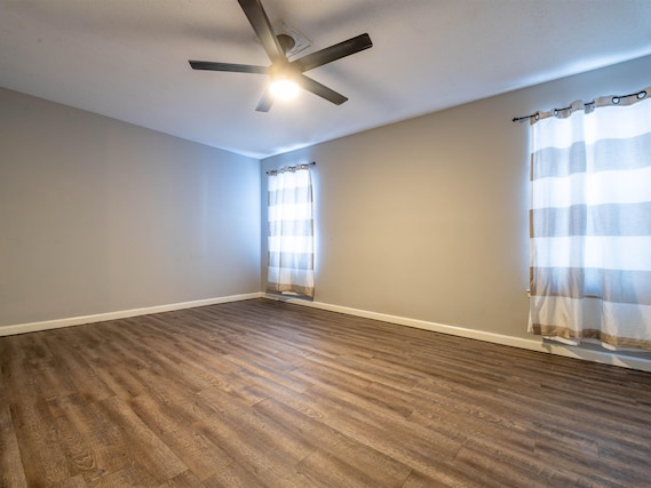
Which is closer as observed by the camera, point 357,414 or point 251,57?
point 357,414

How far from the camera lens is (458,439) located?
1.36m

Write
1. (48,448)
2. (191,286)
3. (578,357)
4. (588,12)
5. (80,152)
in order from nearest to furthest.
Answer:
(48,448), (588,12), (578,357), (80,152), (191,286)

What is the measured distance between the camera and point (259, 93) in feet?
9.18

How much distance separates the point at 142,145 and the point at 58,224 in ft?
4.40

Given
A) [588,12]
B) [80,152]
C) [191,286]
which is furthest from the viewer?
[191,286]

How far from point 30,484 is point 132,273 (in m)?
2.95

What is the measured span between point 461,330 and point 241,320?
253 cm

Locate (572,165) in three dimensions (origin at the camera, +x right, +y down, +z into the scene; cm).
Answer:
(205, -65, 231)

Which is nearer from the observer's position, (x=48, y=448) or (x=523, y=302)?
(x=48, y=448)

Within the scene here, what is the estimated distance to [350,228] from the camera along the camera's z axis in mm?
3892

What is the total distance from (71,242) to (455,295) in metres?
4.31

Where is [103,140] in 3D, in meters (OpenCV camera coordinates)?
(-2.68, -1.26, 3.45)

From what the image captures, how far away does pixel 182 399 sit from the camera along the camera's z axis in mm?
1728

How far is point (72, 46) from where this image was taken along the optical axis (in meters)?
2.19

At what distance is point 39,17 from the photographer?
1926mm

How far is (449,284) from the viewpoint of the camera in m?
3.02

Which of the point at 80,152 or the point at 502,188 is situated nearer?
the point at 502,188

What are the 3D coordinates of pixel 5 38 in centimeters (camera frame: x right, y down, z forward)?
(-237, -153, 213)

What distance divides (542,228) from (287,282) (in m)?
3.35

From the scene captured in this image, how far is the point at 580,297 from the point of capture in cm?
226

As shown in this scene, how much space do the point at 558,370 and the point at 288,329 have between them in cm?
242

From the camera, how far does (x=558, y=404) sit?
1.67 meters
